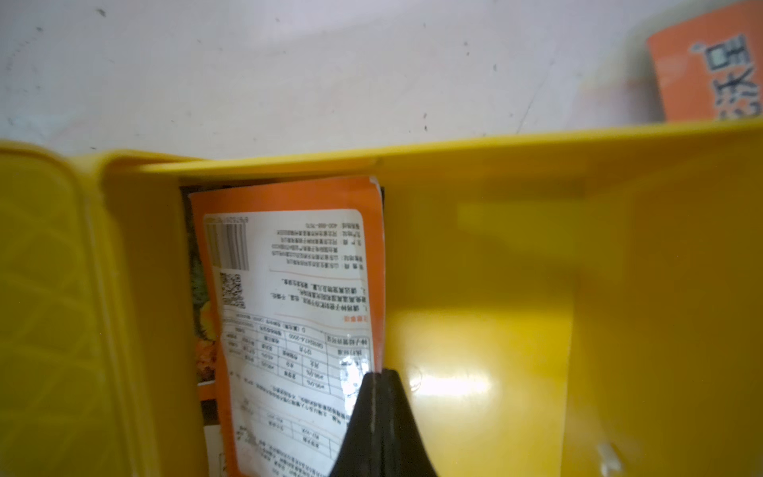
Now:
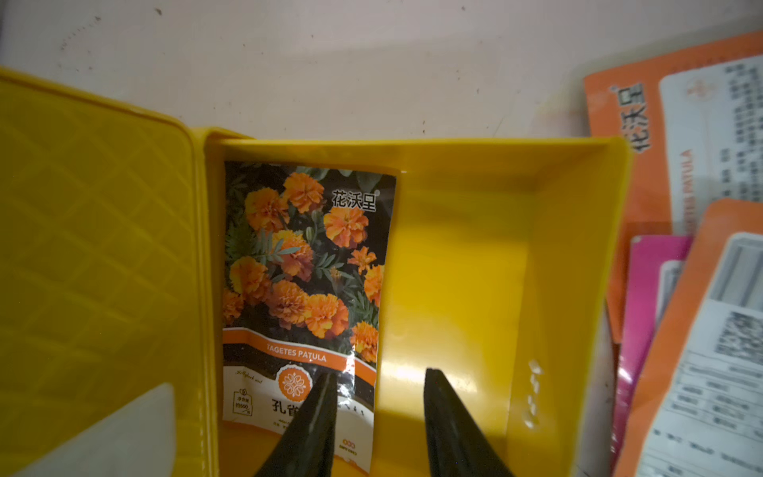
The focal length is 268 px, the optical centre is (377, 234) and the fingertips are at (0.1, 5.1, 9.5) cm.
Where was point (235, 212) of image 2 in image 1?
[198, 247]
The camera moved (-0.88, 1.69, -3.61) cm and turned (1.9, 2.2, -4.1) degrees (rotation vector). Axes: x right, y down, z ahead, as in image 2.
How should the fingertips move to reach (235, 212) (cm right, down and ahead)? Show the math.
Same point in image 1: (198, 247)
Lens distortion: small
Corrected for the turn = (198, 247) rotated by (-1.9, -2.2, 4.1) degrees = (182, 243)
Disparity in x = 182 - 235 = -53 px
Pixels from centre = 182 - 377 = -195 px
Depth = (focal length · move right - pixels from centre · move ahead) / disparity = (268 · (-0.88) - (-195) · (-3.61)) / (-53) = (-235.84 - 703.95) / (-53) = -939.79 / (-53) = 17.7 cm
Right of the camera ≈ -9.5 cm
Down from the camera ≈ -1.3 cm
Offset = (right, down, depth) - fingertips = (-9.5, -1.3, 17.7) - (0.1, 5.1, 9.5) = (-9.6, -6.4, 8.2) cm
Between the fingers? no
